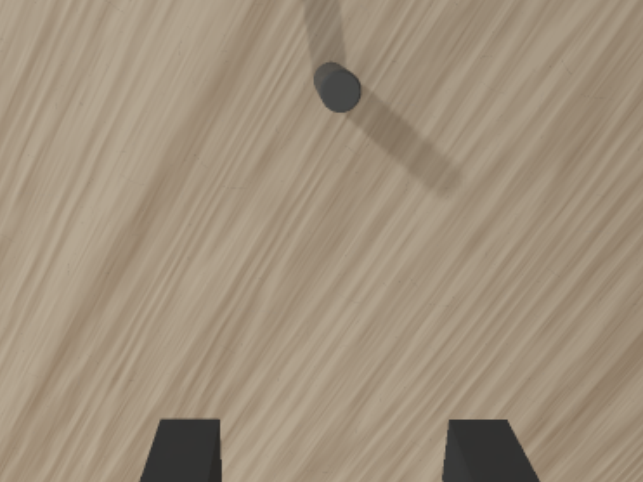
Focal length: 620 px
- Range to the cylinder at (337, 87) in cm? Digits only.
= 32.1
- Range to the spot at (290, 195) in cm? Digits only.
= 41.6
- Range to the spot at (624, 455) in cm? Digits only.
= 50.1
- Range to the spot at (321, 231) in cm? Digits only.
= 42.6
